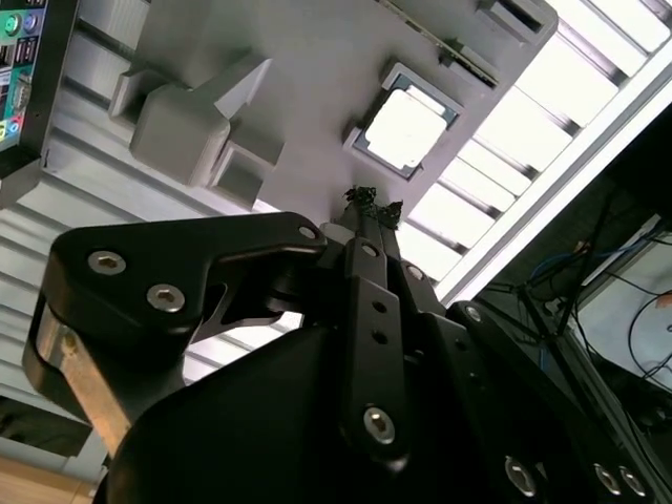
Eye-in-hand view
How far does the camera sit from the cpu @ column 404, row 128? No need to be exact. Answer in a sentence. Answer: In camera coordinates, the cpu @ column 404, row 128 has a depth of 27 centimeters.
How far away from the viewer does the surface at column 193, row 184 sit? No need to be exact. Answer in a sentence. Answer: The distance between the camera and the surface at column 193, row 184 comes out to 16 centimeters.
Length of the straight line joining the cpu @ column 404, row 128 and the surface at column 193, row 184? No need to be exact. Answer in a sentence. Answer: The distance from the cpu @ column 404, row 128 to the surface at column 193, row 184 is 16 centimeters.
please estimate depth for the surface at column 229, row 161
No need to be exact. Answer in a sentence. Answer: The camera is separated from the surface at column 229, row 161 by 30 centimeters.
